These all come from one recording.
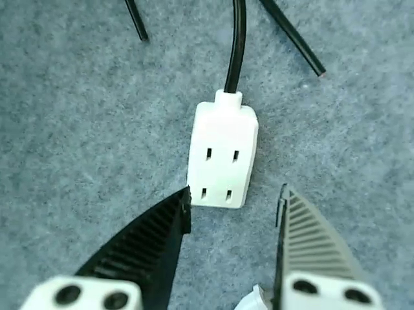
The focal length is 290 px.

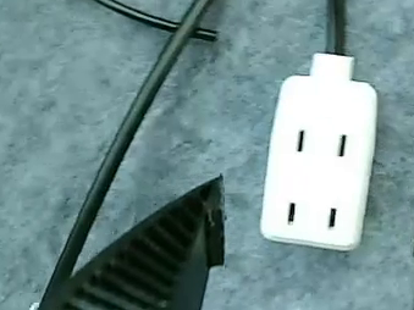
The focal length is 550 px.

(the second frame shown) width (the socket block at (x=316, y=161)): 30 mm
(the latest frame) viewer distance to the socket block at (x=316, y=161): 160 mm
